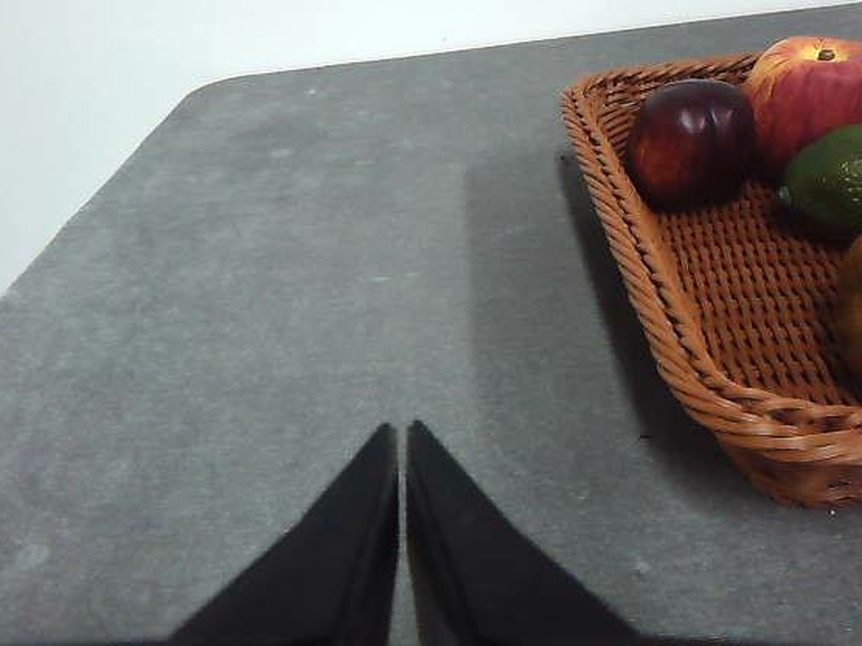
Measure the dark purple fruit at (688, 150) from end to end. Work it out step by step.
Actual size ≈ 6.4 cm
Endpoints: (688, 79), (688, 207)
Size in the image = 207 - 79 = 128 px
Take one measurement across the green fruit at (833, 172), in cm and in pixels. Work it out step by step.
Actual size ≈ 4.6 cm
Endpoints: (833, 131), (833, 233)
Size in the image = 233 - 131 = 102 px
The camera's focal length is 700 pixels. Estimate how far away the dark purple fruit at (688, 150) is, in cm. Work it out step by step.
Depth = focal length * actual size / size in the image = 700 * 6.4 / 128 = 35.0 cm
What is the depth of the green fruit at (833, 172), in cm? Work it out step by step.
Depth = focal length * actual size / size in the image = 700 * 4.6 / 102 = 31.6 cm
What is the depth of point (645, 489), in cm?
24.4
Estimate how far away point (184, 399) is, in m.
0.316
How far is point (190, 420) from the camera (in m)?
0.305
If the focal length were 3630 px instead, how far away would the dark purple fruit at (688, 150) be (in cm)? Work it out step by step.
Depth = focal length * actual size / size in the image = 3630 * 6.4 / 128 = 181.5 cm
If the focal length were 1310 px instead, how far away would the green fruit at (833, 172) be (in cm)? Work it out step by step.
Depth = focal length * actual size / size in the image = 1310 * 4.6 / 102 = 59.1 cm
